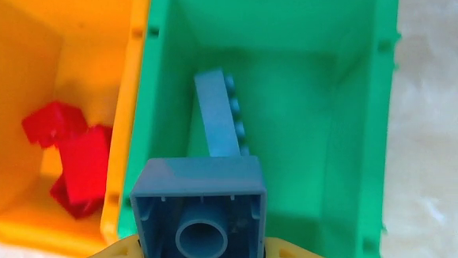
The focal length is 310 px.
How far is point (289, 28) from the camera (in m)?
0.19
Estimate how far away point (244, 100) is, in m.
0.23
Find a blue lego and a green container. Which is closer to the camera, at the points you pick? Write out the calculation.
Blue lego: pixel (200, 207), depth ≈ 7.0 cm
Green container: pixel (305, 43), depth ≈ 20.7 cm
Depths: 7.0 < 20.7
Closer to the camera: blue lego
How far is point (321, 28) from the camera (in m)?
0.18
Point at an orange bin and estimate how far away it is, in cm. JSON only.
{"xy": [42, 37], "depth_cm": 23.9}
